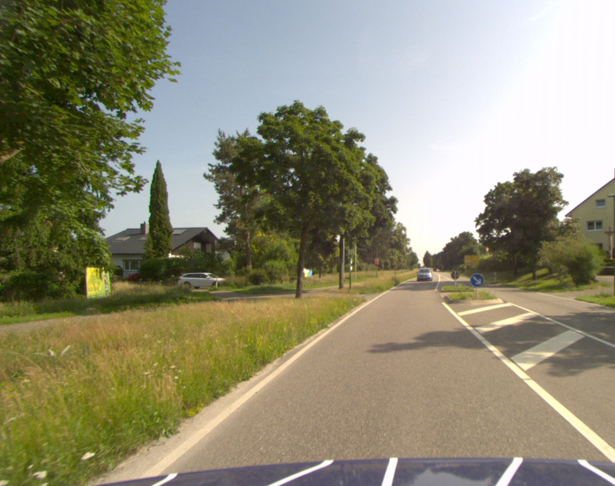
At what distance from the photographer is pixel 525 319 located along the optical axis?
978 cm

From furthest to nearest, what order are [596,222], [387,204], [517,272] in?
[596,222] > [517,272] > [387,204]

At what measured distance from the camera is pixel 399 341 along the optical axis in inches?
322

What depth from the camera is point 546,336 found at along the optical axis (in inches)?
288

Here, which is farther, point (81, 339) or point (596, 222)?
point (596, 222)

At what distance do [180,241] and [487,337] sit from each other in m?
48.5

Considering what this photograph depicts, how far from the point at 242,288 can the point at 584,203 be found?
3950 centimetres

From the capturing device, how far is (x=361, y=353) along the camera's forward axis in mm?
7233

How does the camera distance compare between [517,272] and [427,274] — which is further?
[427,274]

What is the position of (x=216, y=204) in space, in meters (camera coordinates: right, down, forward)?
(-8.91, -3.87, 43.04)

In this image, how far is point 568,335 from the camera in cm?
712

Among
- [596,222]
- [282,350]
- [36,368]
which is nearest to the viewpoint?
[36,368]

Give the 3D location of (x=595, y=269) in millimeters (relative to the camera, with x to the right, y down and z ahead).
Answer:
(18505, 1558, 20104)

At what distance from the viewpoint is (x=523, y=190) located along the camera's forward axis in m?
32.8

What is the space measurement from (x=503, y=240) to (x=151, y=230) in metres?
38.2

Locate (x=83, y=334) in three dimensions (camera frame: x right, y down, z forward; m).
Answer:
(-4.15, 1.82, 8.22)

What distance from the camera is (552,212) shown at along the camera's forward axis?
86.5 ft

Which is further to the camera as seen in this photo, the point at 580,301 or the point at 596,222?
the point at 596,222

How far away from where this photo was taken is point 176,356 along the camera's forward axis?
20.4ft

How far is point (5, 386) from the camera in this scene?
5687 millimetres

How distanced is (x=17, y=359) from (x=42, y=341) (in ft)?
3.30

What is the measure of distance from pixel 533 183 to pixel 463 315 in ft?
71.4

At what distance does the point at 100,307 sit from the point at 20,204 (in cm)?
941
